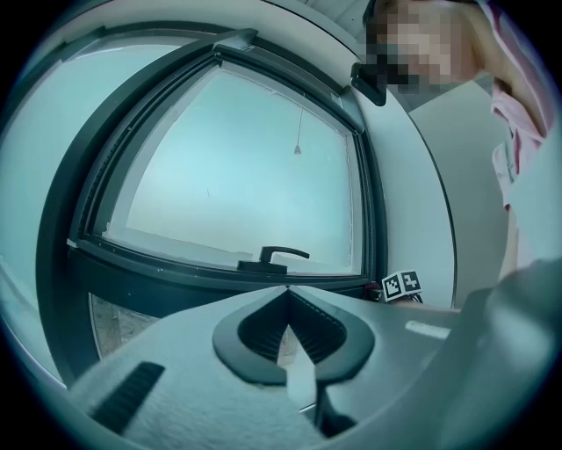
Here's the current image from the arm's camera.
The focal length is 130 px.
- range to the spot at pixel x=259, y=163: 0.366 m
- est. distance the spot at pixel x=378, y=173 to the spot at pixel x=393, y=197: 0.136 m
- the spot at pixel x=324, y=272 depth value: 0.416 m
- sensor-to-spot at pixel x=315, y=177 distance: 0.466 m
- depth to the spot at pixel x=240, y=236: 0.309 m
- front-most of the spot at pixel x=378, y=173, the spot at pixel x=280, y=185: The spot at pixel x=280, y=185
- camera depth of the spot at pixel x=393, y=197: 0.475 m
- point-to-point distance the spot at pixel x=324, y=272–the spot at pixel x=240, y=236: 0.294 m
